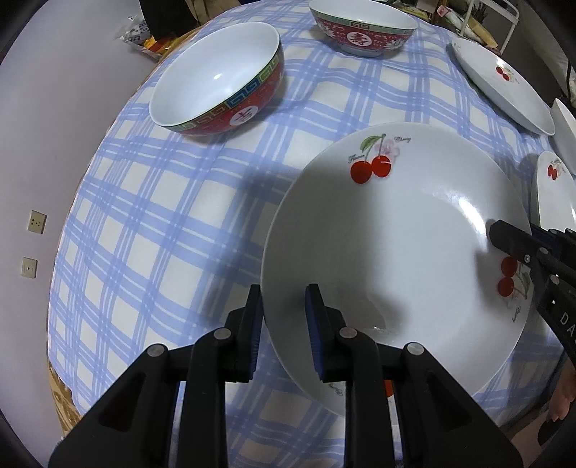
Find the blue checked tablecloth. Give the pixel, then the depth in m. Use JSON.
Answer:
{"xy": [162, 234], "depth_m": 0.151}

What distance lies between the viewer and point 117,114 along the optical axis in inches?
8.73

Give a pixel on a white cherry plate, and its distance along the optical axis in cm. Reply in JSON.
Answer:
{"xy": [396, 252], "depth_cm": 12.7}

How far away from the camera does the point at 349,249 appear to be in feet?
0.430

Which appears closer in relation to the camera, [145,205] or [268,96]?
[268,96]

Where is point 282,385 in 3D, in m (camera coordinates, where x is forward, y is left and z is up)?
(0.120, 0.002, -0.098)

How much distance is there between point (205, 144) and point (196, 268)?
0.323ft

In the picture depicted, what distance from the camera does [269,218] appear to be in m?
0.143

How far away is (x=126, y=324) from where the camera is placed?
0.458ft

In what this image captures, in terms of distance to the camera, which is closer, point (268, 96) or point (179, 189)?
point (268, 96)

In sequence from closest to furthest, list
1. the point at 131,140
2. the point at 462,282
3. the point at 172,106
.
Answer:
the point at 462,282
the point at 172,106
the point at 131,140

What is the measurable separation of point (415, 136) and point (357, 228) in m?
0.072

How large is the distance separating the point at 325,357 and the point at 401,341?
0.082 meters

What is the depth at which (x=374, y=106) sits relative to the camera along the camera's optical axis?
0.487ft

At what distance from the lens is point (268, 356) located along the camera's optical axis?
126mm

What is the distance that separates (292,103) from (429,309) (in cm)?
18.1

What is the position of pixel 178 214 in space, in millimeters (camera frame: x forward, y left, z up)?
(153, 79, 15)

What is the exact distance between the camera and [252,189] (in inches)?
5.81

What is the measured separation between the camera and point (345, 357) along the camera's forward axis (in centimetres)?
6.7
